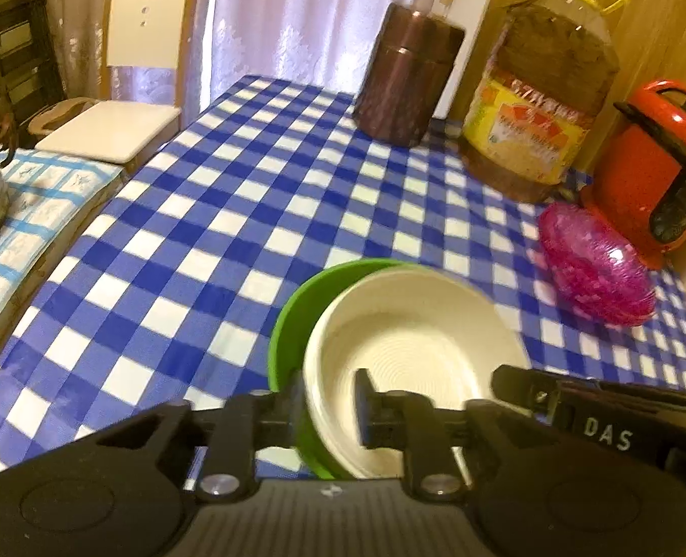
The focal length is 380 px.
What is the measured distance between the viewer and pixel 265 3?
113.6cm

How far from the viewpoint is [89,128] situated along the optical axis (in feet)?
3.13

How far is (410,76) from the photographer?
43.7 cm

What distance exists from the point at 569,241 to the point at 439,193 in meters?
0.18

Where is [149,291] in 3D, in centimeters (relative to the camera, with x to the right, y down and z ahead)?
(-14.6, 0.9, 25.8)

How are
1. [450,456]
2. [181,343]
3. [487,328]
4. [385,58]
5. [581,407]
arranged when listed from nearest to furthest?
[450,456] < [581,407] < [487,328] < [181,343] < [385,58]

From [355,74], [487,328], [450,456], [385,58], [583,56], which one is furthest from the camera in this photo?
[355,74]

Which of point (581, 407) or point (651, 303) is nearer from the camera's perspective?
point (581, 407)

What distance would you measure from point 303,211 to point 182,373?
0.20 m

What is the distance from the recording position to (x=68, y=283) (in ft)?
0.79

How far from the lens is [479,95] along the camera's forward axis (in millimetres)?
444

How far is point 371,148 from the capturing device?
0.48 metres

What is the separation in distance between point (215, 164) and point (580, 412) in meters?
0.39

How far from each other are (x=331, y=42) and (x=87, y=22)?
1.21m

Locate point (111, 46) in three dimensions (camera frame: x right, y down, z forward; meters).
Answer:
(-0.839, -0.862, 0.986)

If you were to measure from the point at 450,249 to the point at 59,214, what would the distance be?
0.77 meters

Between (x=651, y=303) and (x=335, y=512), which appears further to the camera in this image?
(x=651, y=303)

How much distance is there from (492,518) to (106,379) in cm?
24.0

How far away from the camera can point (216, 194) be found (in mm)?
347

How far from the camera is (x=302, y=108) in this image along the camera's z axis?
52.1cm

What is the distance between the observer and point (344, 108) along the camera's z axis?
550 mm

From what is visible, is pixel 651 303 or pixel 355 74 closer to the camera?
pixel 651 303

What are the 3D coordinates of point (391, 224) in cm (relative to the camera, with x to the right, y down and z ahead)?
(5.0, -5.5, 38.1)
